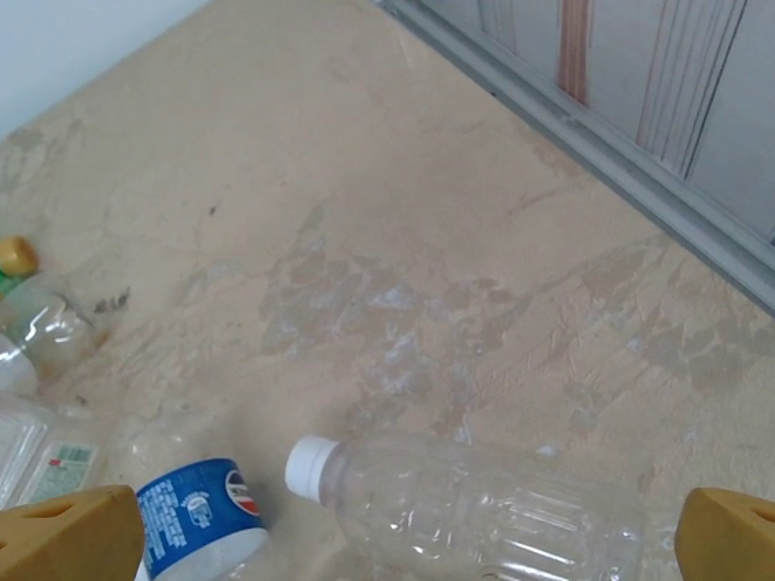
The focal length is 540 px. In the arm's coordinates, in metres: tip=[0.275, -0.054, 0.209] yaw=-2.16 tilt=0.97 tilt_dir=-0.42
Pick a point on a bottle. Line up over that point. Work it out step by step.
Bottle: pixel (537, 544)
Going straight down, the gripper lands at: (492, 561)
Error right in the picture ~ 0.018 m
Error up in the picture ~ 0.006 m
Picture right, in the arm's axes = (cos(yaw), sin(yaw)) = (cos(-2.16), sin(-2.16)) = (-0.556, -0.831)
Picture up, in the arm's axes = (-sin(yaw), cos(yaw)) = (0.831, -0.556)
Move = error right * picture right + error up * picture up = 0.018 * (-0.556, -0.831) + 0.006 * (0.831, -0.556) = (-0.005, -0.018) m
Target = tip + move = (0.275, -0.054) + (-0.005, -0.018) = (0.270, -0.072) m
Distance to move = sqrt((-0.005)**2 + (-0.018)**2) = 0.019 m
Already lined up (within 0.02 m)? 0.019 < 0.02, so yes
